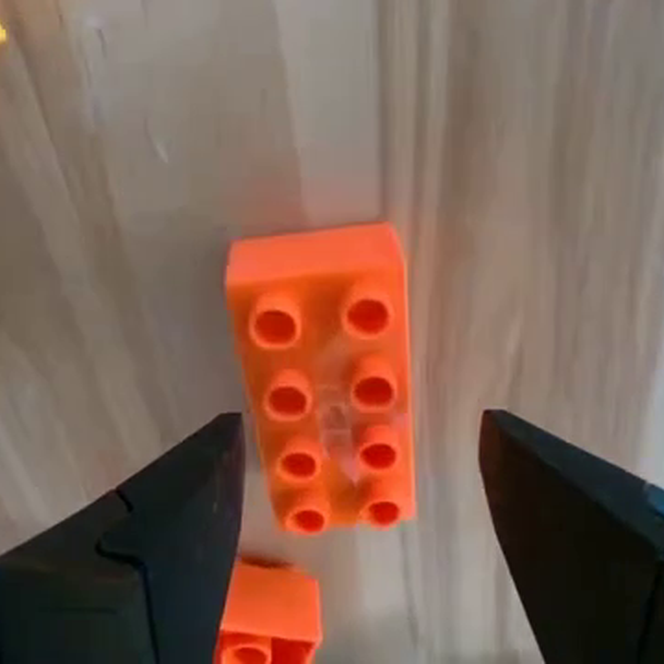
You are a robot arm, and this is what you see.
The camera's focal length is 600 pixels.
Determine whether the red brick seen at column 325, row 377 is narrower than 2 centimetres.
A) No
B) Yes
A
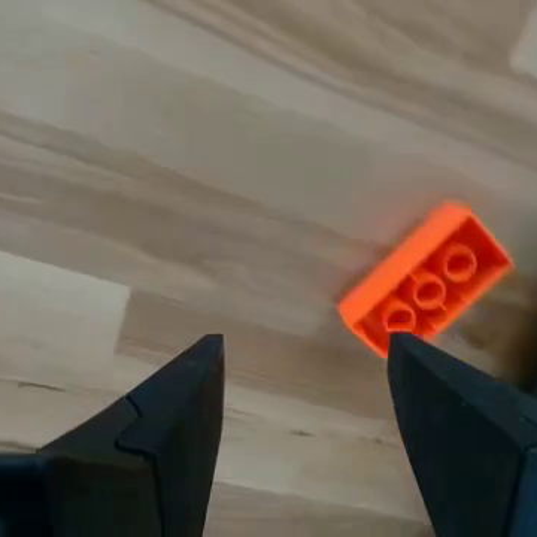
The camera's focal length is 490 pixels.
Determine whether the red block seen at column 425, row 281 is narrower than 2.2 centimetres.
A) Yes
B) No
B
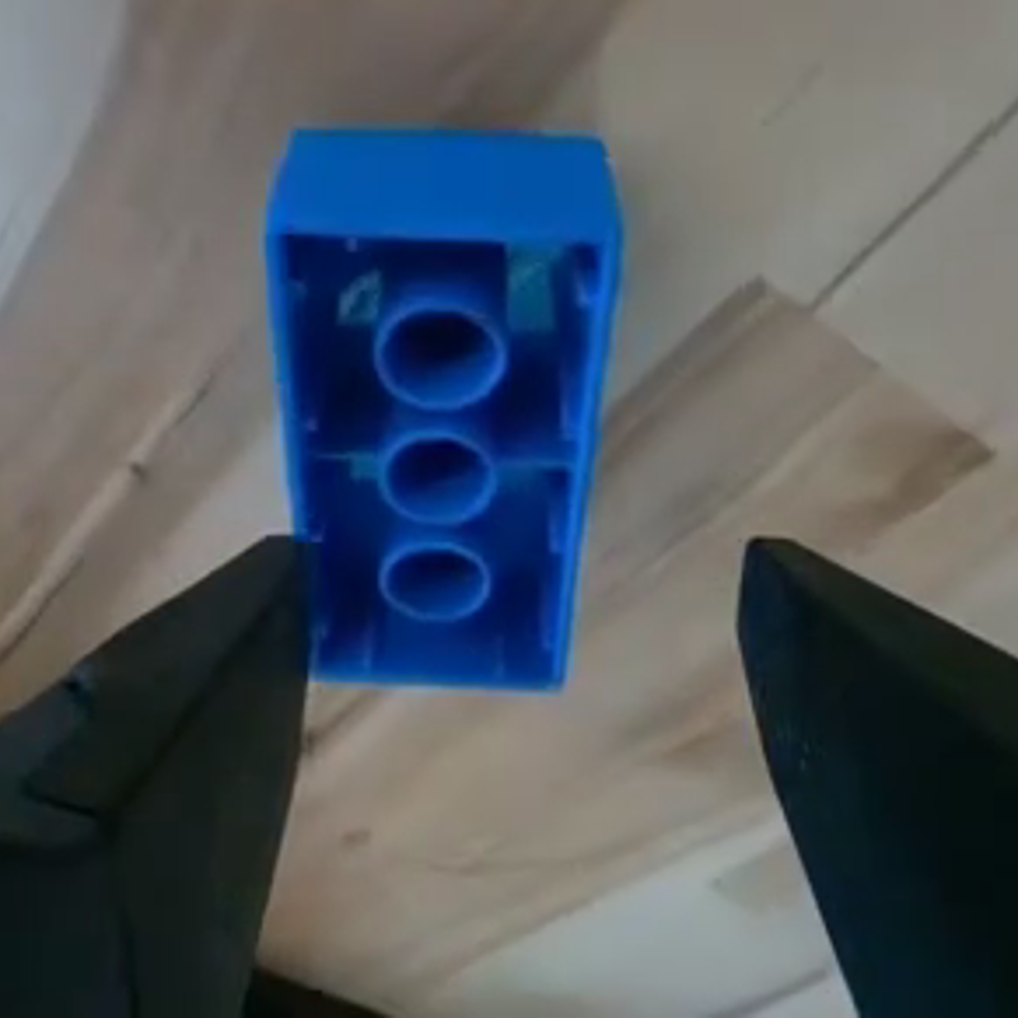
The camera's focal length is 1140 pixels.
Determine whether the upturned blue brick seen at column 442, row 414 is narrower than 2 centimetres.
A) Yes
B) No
B
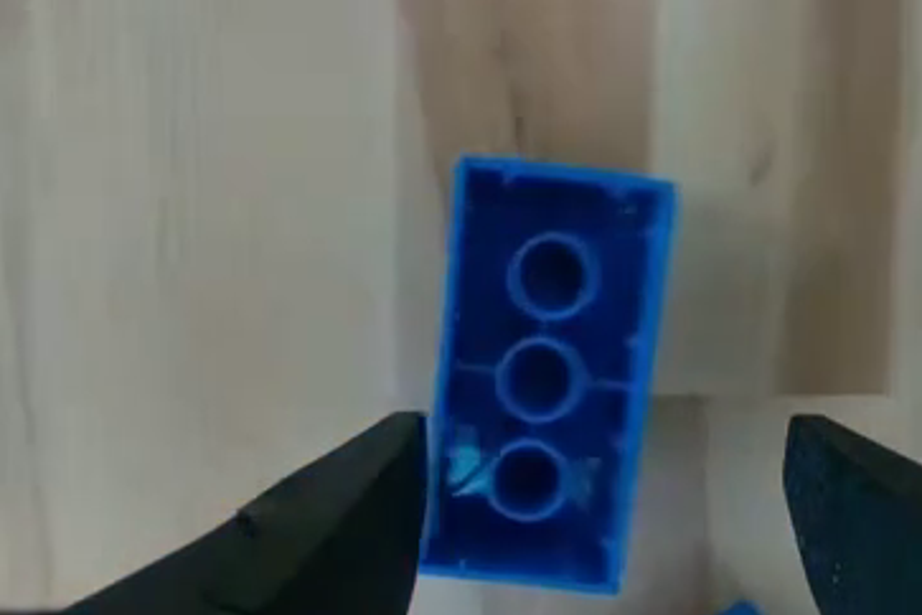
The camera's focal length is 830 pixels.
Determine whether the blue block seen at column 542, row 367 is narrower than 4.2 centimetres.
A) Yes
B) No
A
